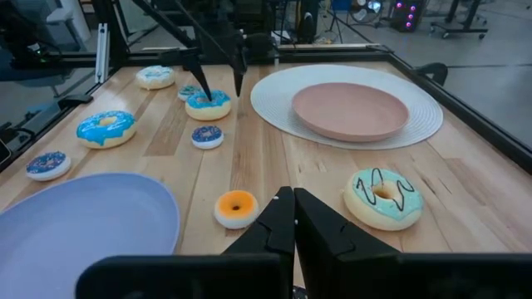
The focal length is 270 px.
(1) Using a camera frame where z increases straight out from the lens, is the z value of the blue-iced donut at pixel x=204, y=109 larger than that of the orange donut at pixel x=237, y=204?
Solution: yes
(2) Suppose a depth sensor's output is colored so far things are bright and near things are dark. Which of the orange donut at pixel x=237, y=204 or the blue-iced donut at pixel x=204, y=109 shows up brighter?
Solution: the blue-iced donut
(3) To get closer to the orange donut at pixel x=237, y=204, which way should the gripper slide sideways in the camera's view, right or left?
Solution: left
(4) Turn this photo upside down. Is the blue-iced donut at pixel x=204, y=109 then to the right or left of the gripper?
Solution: right
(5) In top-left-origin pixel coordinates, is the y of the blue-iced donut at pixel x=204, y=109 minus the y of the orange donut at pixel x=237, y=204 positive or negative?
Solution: negative
